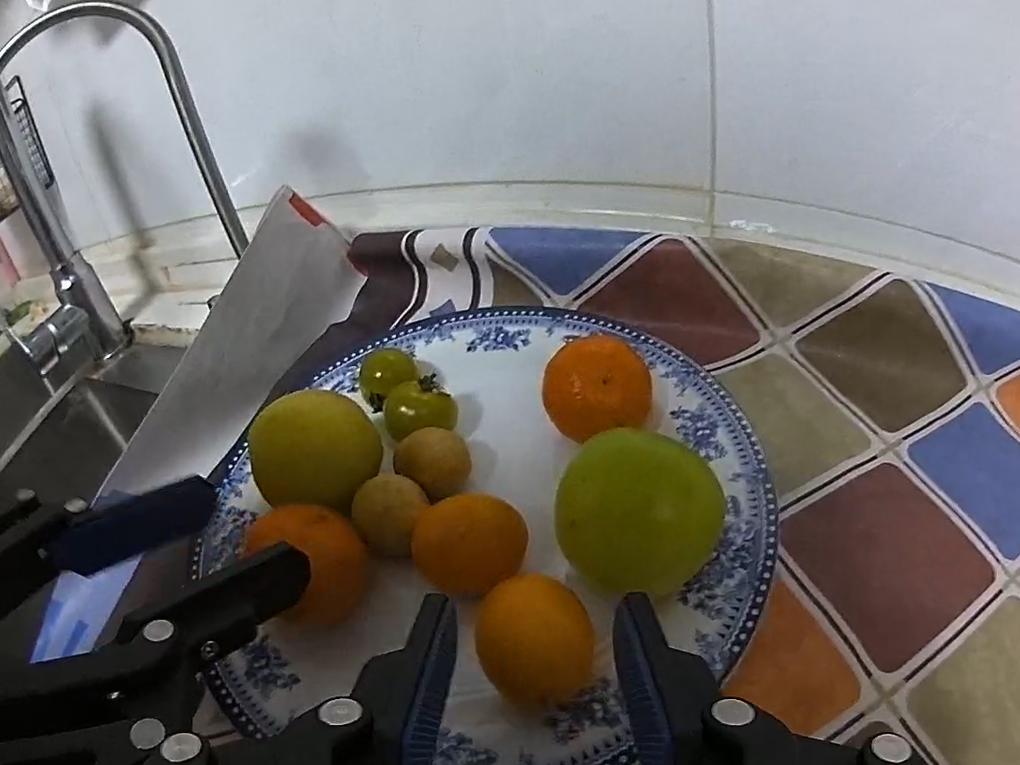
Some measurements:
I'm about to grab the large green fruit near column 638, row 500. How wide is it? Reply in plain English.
About 1.8 inches, judging by the image.

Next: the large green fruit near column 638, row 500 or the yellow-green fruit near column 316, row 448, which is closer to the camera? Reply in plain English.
The large green fruit is closest.

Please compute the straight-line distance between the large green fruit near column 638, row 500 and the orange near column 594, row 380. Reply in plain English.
It's about 2.4 inches.

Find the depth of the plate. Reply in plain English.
Around 5.0 inches.

